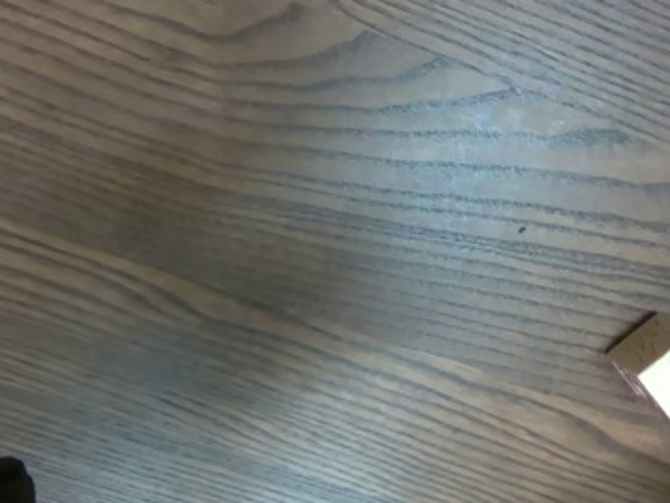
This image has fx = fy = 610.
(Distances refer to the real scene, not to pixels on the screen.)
How far is the point at (353, 59) away from the point at (556, 372)? Roughly is fine.
=> 16 centimetres
How far away does the point at (447, 312) sit from the point where this was shot? Roughly is fine.
=> 27 centimetres
Are the camera and the point at (584, 477) separated by more than 10 centimetres?
=> yes
distance camera the point at (353, 59)
Roughly is fine.
=> 25 centimetres
Report the depth value at the point at (556, 372). Roughly is fine.
=> 27 centimetres
So how far away from us is the point at (620, 164) in this picture? Roughly is fine.
=> 26 centimetres
Please tell me the depth of the point at (143, 137) as seen from the camera. Roughly is fine.
=> 25 centimetres
Estimate depth: the point at (98, 237). Roughly is fine.
=> 26 centimetres
